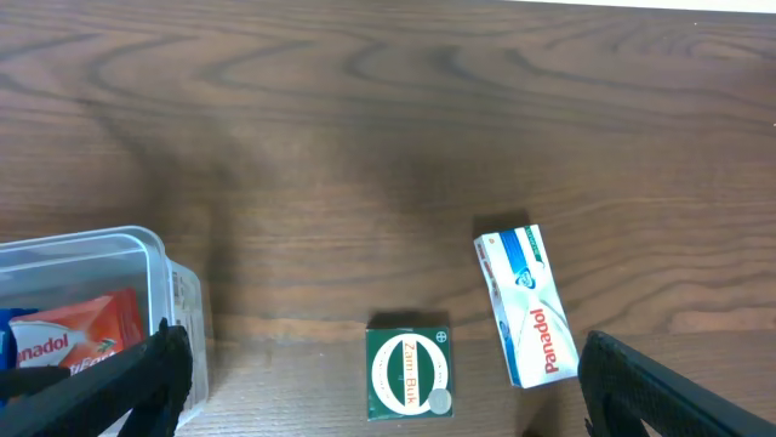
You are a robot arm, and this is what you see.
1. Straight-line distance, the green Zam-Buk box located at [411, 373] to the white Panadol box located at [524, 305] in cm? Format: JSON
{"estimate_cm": 10.1}
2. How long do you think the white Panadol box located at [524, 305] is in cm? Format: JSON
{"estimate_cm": 11.7}
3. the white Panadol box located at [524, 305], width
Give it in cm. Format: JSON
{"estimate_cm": 5.2}
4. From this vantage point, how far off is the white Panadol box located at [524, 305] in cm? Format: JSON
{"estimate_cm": 30.3}
